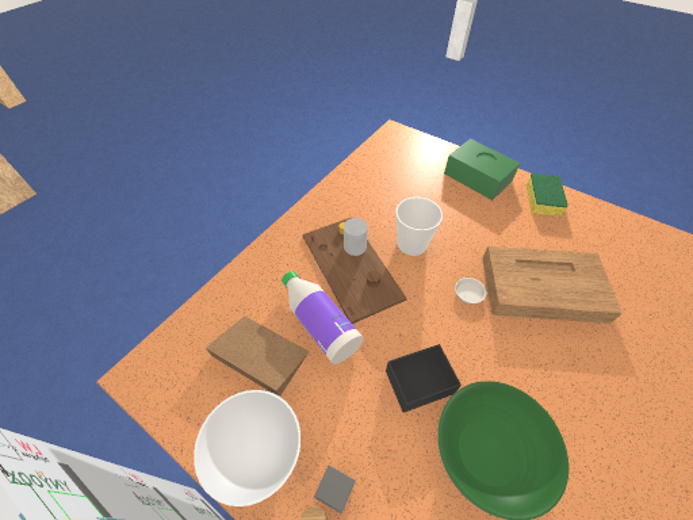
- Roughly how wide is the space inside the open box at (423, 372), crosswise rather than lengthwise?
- Roughly 61 mm
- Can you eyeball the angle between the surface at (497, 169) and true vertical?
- Roughly 88°
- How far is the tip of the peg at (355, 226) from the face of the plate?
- Roughly 58 mm
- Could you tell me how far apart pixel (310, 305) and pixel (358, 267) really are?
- Roughly 146 mm
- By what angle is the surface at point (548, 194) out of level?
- Roughly 0°
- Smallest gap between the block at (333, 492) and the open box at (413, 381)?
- Roughly 114 mm
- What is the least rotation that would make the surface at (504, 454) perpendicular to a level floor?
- Roughly 90°
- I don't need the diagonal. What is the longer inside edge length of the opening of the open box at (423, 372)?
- Roughly 81 mm
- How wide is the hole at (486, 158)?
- Roughly 43 mm
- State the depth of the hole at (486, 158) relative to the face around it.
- Roughly 3 mm
